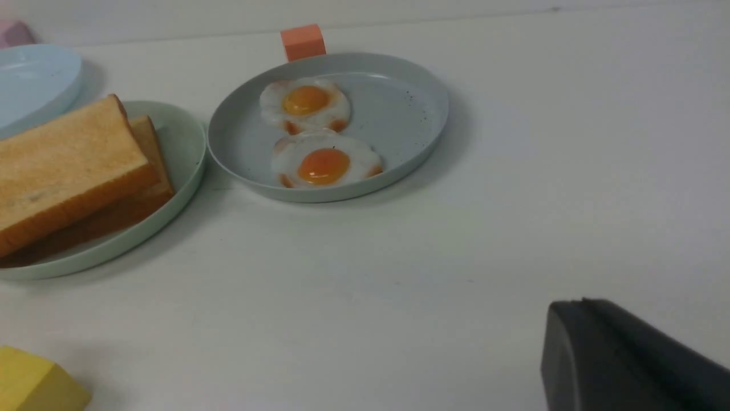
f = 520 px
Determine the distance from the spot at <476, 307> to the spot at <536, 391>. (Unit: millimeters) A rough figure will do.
53 mm
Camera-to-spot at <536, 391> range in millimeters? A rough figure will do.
243 mm
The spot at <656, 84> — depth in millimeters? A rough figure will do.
414 mm
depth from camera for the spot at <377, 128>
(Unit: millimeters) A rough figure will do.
405 mm
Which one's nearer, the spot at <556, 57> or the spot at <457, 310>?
The spot at <457, 310>
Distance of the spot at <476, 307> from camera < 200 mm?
No
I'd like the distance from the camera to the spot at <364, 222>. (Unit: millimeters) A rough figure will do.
337 mm
